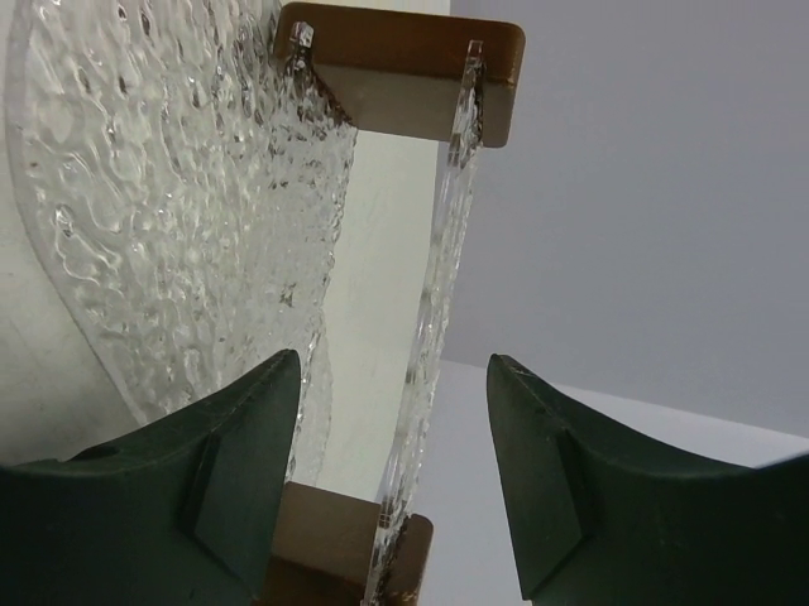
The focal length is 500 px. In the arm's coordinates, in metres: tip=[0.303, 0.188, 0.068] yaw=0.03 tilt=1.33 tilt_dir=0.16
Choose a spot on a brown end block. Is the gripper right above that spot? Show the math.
Brown end block: at (392, 66)
Spot straight below the gripper: (209, 328)
Offset right in the picture ≈ 0.067 m
Offset up in the picture ≈ 0.063 m
Picture right, in the arm's axes = (cos(yaw), sin(yaw)) = (cos(0.03), sin(0.03)) = (1.000, 0.030)
Picture up, in the arm's axes = (-sin(yaw), cos(yaw)) = (-0.030, 1.000)
Move = offset right × picture right + offset up × picture up = 0.067 × (1.000, 0.030) + 0.063 × (-0.030, 1.000) = (0.065, 0.065) m
Goal = tip + move = (0.303, 0.188) + (0.065, 0.065) = (0.368, 0.253) m
Length of the move = √(0.065² + 0.065²) = 0.092 m
Lined up (within 0.02 m)? 0.092 ≥ 0.02, so no
